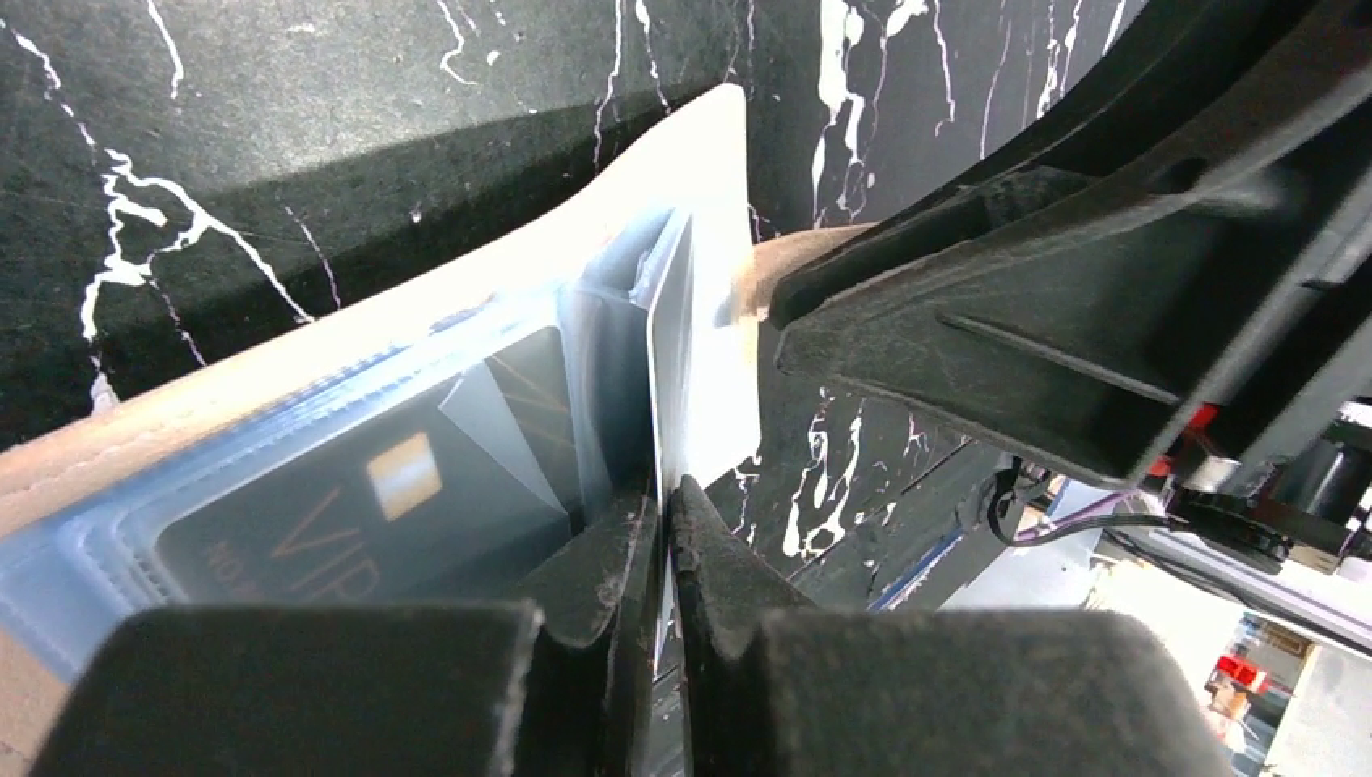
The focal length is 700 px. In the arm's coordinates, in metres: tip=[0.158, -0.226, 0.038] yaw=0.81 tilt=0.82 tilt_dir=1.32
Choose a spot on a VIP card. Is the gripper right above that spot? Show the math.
VIP card: pixel (324, 518)
Going straight down, the gripper lands at: (591, 432)
Error right in the picture ≈ -0.063 m
Error up in the picture ≈ 0.014 m (measured parallel to the ground, though from here the point appears below the landing spot)
Picture right, in the arm's axes = (cos(yaw), sin(yaw)) = (cos(0.81), sin(0.81)) = (0.689, 0.724)
Picture up, in the arm's axes = (-sin(yaw), cos(yaw)) = (-0.724, 0.689)
Move = error right * picture right + error up * picture up = -0.063 * (0.689, 0.724) + 0.014 * (-0.724, 0.689) = (-0.054, -0.036) m
Goal = tip + move = (0.158, -0.226) + (-0.054, -0.036) = (0.104, -0.262) m
Distance to move = sqrt((-0.054)^2 + (-0.036)^2) = 0.065 m
Lined up (within 0.02 m)? 0.065 >= 0.02, so no
